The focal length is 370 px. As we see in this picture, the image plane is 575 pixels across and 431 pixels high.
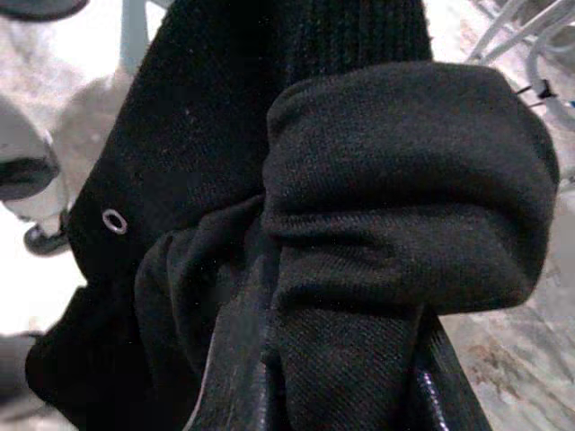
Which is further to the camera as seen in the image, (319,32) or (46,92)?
(46,92)

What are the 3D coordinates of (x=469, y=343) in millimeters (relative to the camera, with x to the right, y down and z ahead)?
(491, 355, 968)

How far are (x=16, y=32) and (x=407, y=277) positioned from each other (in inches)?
46.16

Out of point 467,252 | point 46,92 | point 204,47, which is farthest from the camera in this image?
point 46,92

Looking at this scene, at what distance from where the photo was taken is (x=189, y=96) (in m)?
0.085

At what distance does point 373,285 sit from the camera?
0.173 feet

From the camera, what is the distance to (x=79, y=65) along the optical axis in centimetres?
91.4

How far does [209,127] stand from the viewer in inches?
3.46

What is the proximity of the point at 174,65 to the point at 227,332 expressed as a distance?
0.195 feet

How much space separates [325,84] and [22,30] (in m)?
1.150

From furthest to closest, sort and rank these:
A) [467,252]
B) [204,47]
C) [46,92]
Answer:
1. [46,92]
2. [204,47]
3. [467,252]

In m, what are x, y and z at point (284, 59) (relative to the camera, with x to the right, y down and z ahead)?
(0.000, -0.029, 0.070)

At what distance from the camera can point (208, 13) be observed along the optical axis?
74 mm

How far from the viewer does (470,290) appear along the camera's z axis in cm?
5.5

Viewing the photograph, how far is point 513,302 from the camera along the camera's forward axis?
0.061 metres

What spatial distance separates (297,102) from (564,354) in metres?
1.341

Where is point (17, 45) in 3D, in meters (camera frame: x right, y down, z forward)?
(-0.652, -0.402, 0.887)

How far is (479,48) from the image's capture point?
845 mm

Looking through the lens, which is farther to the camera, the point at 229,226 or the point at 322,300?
the point at 229,226

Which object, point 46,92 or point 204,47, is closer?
point 204,47

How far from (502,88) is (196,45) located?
0.195ft

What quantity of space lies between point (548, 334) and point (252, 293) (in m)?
1.295

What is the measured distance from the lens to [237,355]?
60mm
